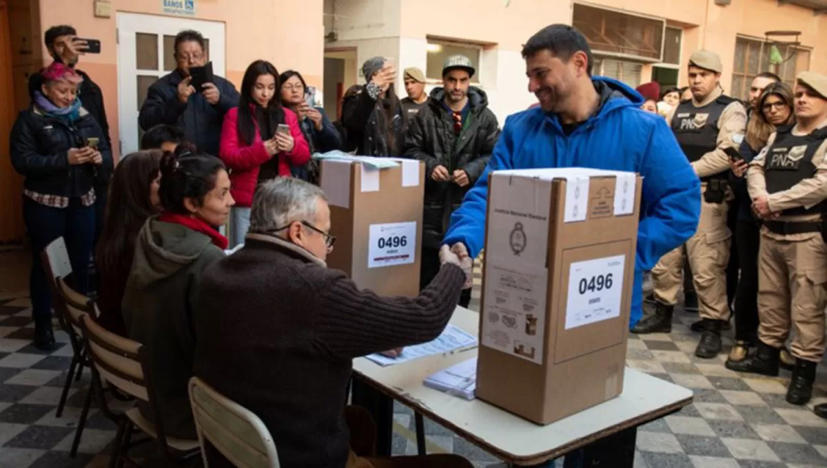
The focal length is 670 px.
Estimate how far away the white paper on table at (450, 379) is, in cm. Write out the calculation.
Endpoints: (423, 380), (475, 380)
True size ≈ 13.9 cm
Size in pixels = 475 - 423 = 52 px
Depth = focal length × true size / size in pixels = 670 × 13.9 / 52 = 179.1 cm
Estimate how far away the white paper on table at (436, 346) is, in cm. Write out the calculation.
Endpoints: (365, 357), (474, 336)
True size ≈ 35.0 cm
Size in pixels = √((474 - 365)² + (357 - 336)²) = 111 px
Depth = focal length × true size / size in pixels = 670 × 35.0 / 111 = 211.3 cm
